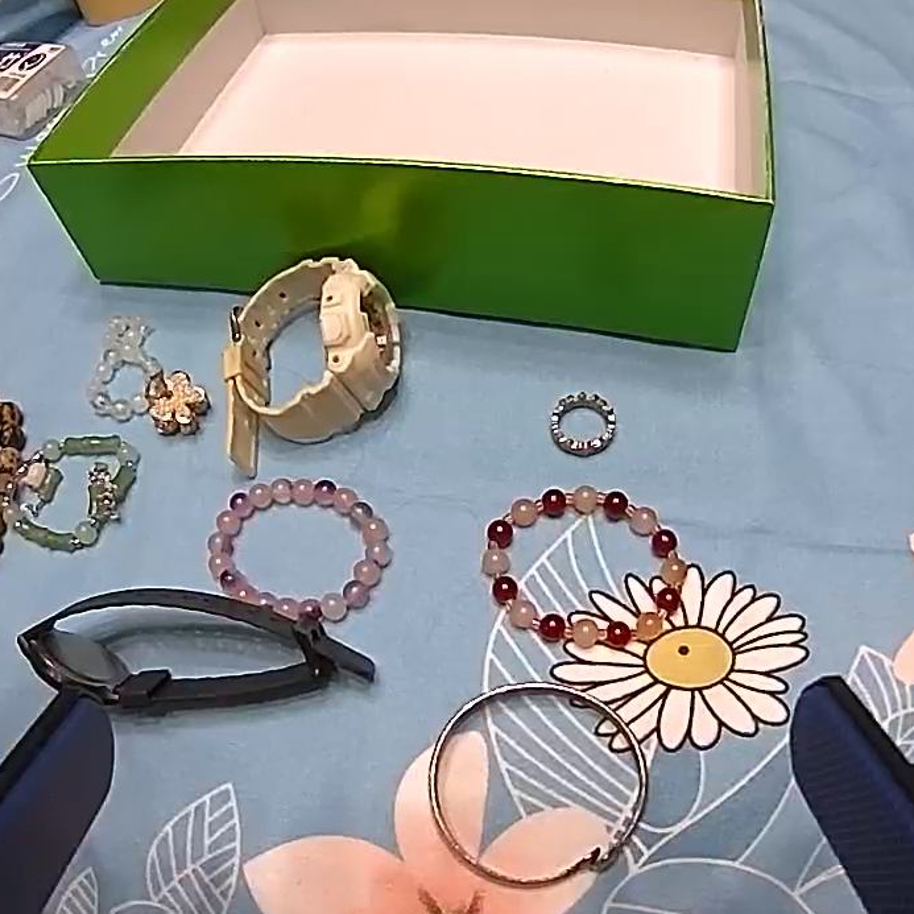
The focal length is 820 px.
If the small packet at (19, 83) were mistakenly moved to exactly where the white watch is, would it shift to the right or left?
right
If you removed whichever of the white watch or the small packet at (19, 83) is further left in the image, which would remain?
the white watch
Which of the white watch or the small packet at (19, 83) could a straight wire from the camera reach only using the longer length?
the small packet
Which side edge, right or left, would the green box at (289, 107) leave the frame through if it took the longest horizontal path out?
right
